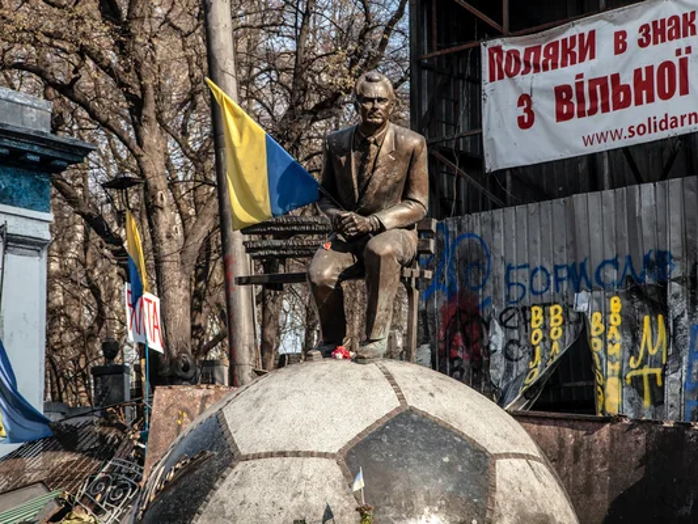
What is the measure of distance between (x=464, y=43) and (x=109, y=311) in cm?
1847

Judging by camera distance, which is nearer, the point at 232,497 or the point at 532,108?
the point at 232,497

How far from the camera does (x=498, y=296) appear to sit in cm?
1474

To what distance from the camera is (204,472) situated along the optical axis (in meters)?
4.15

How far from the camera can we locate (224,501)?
157 inches

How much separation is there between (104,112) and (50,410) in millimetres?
5553

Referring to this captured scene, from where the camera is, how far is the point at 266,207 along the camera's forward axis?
33.2 ft

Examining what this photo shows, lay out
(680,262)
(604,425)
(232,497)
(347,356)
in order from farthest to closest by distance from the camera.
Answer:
(680,262) → (604,425) → (347,356) → (232,497)

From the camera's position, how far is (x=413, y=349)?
6.01m

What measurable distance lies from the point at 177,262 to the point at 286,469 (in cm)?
1679

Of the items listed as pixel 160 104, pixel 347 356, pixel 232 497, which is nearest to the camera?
pixel 232 497

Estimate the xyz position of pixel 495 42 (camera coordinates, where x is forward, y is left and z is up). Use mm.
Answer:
(15281, -1850, 2767)

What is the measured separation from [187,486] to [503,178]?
1283 centimetres

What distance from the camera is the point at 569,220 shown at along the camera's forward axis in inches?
561

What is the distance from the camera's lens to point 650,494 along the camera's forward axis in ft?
22.1

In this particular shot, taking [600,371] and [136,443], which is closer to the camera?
[136,443]

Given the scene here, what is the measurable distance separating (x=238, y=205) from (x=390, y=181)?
4889mm

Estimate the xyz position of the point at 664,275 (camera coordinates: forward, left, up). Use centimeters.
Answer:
(1318, -344, -15)

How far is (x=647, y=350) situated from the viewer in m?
13.1

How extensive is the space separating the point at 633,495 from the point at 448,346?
27.7 ft

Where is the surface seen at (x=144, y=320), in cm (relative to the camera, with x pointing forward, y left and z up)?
(1489, 250, -71)

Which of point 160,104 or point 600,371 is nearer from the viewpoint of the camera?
point 600,371

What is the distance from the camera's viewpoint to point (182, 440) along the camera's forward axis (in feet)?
14.7
